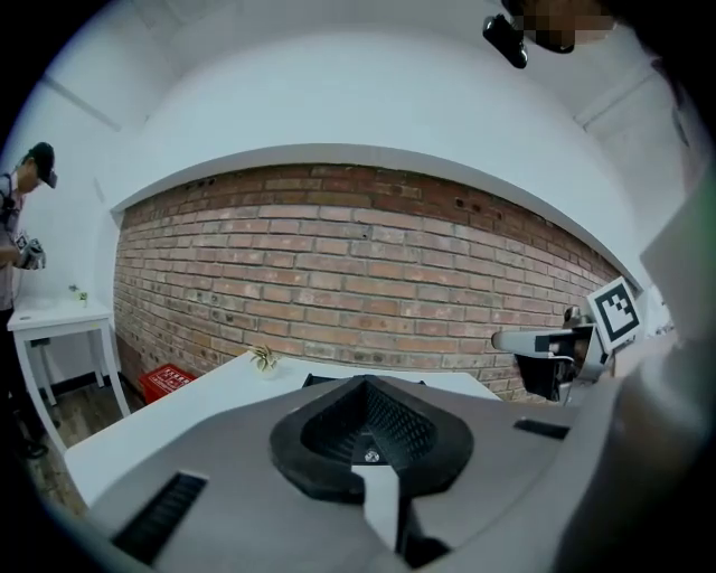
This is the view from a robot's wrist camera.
Estimate the distance between the camera and the surface at (x=255, y=343). Report lengths in m.

0.538 m

Estimate the distance between the camera and the surface at (x=292, y=340). Report lengths in m.

0.538 m

Estimate the distance between the camera and the surface at (x=383, y=303). Report lengths in m.

0.537 m

